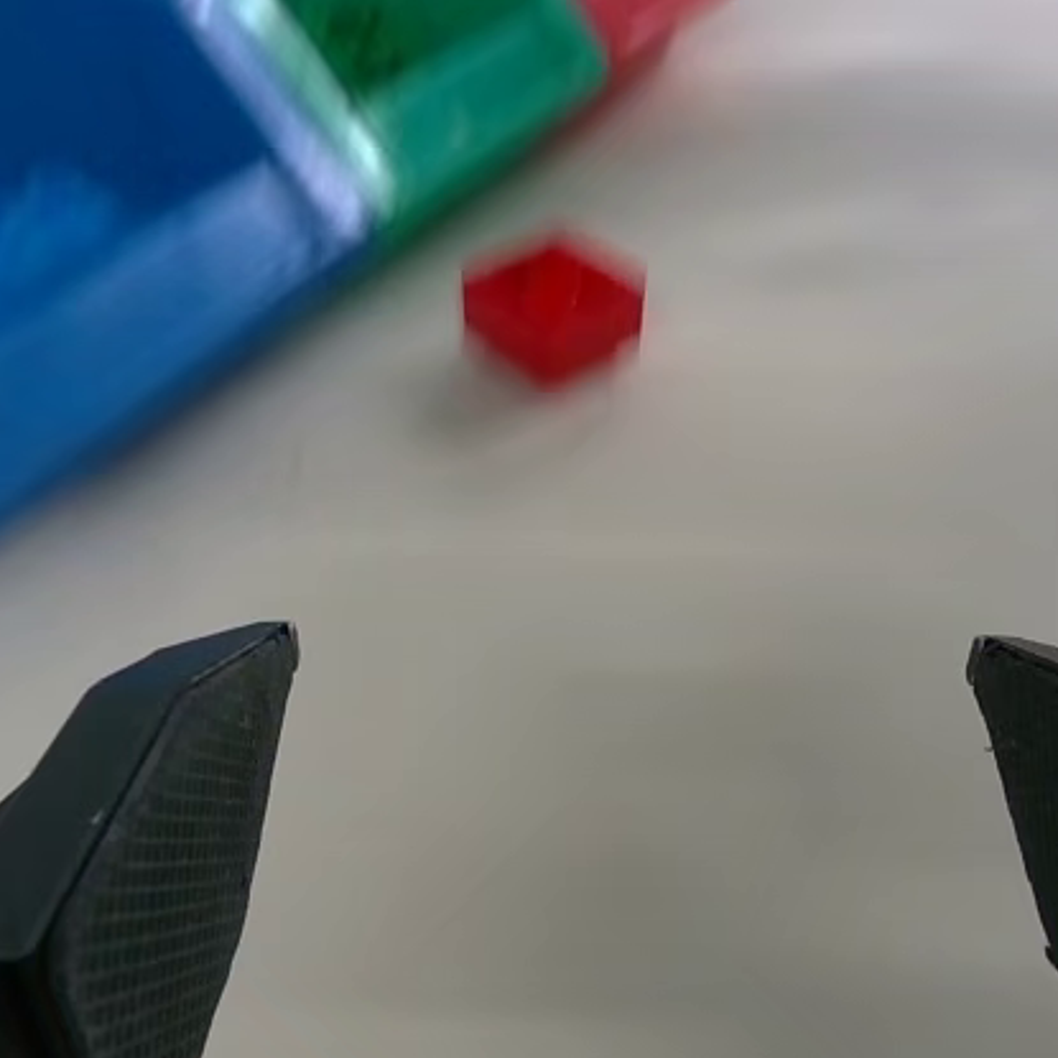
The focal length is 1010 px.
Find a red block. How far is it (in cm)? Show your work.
Position in the image: (554, 304)
Edge pixels: (482, 348), (632, 267)
Size in the image = √((632 - 482)² + (348 - 267)²) = 170 px
True size ≈ 4.1 cm
Distance = focal length × true size / size in the image = 1010 × 4.1 / 170 = 24.4 cm
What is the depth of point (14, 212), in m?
0.274
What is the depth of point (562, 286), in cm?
24.5
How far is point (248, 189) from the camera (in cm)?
21.9
